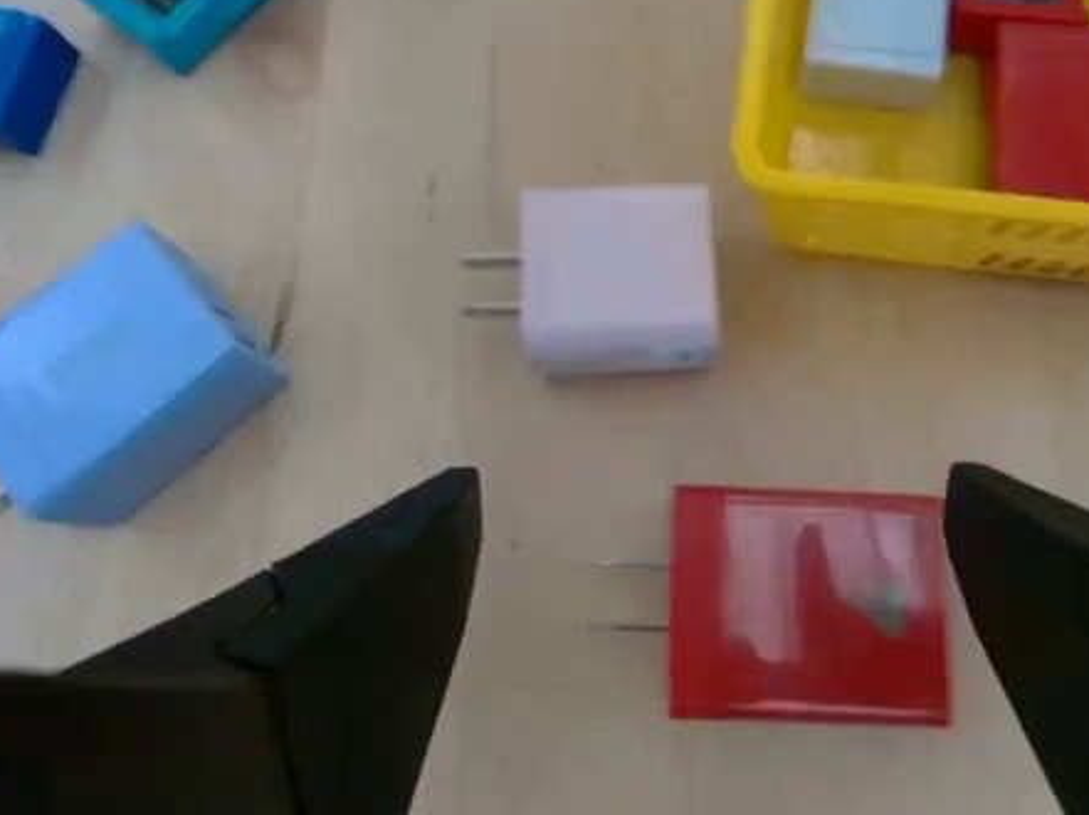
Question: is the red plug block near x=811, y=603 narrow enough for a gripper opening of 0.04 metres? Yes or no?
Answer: No

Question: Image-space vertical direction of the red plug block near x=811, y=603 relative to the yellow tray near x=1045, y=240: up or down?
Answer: Down

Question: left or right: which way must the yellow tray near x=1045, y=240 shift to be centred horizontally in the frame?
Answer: Left

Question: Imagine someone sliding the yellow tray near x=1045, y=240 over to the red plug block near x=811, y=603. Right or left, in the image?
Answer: Left

